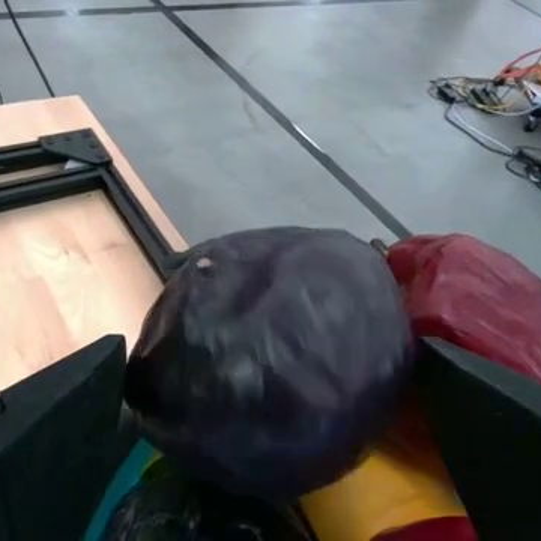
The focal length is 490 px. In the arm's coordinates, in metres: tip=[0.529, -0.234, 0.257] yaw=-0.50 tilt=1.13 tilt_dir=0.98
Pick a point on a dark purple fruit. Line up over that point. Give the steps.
Dark purple fruit: pixel (271, 353)
Spot straight below the gripper: (276, 358)
Gap right in the picture ≈ -0.006 m
Gap up in the picture ≈ -0.011 m
Picture right, in the arm's axes = (cos(yaw), sin(yaw)) = (cos(-0.50), sin(-0.50)) = (0.878, -0.479)
Picture up, in the arm's axes = (-sin(yaw), cos(yaw)) = (0.479, 0.878)
Move = gap right * picture right + gap up * picture up = -0.006 * (0.878, -0.479) + (-0.011) * (0.479, 0.878) = (-0.011, -0.007) m
New position = tip + move = (0.529, -0.234) + (-0.011, -0.007) = (0.518, -0.241) m
Distance to move = sqrt((-0.011)^2 + (-0.007)^2) = 0.013 m
Lined up before moving (within 0.02 m)? 0.013 < 0.02, so yes
